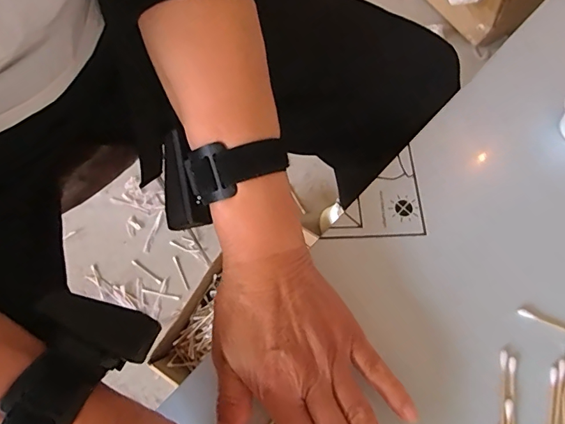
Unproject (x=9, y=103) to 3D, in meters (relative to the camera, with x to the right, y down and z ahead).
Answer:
(-0.171, -0.068, 0.274)

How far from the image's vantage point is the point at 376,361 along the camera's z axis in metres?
0.271

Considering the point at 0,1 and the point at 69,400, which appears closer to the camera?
the point at 0,1

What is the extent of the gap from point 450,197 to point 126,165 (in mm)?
298

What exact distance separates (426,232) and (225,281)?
6.51 inches

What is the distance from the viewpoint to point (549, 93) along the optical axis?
1.287 ft

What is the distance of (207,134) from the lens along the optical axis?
0.883 feet

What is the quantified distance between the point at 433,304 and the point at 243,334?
0.480 feet

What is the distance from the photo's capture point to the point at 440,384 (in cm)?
29.6

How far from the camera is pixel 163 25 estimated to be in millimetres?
259

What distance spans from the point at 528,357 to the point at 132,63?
366 millimetres

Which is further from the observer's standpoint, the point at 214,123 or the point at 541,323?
the point at 541,323

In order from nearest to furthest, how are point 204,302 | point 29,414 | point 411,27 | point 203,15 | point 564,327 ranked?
point 29,414 < point 203,15 < point 564,327 < point 411,27 < point 204,302

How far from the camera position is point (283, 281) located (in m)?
0.273

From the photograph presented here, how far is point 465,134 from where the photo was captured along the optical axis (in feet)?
1.228

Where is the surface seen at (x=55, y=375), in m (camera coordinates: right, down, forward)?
(-0.120, 0.086, 0.230)

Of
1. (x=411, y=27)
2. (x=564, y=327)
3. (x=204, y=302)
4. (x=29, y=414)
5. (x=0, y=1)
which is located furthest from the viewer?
(x=204, y=302)

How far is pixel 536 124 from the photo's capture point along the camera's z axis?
376 mm

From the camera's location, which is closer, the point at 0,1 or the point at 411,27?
the point at 0,1

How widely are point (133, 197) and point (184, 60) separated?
64.3 centimetres

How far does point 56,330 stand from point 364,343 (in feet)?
0.617

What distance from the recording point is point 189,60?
0.257 metres

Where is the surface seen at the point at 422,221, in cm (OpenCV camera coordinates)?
(11.2, 0.7, 34.6)
